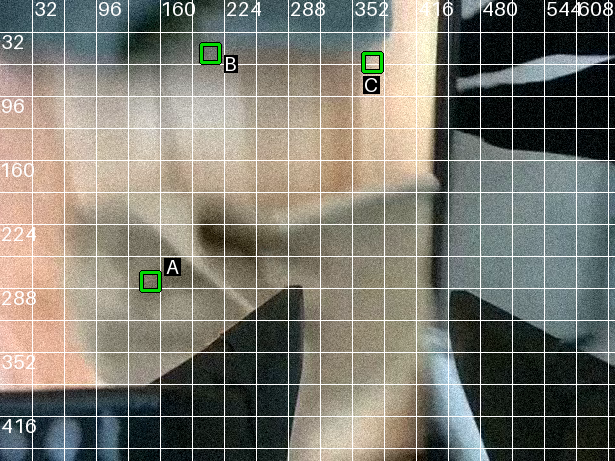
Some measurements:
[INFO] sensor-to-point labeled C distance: 10.7 inches
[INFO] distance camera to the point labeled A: 9.0 inches
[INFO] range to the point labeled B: 9.2 inches
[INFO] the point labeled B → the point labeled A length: 5.0 inches
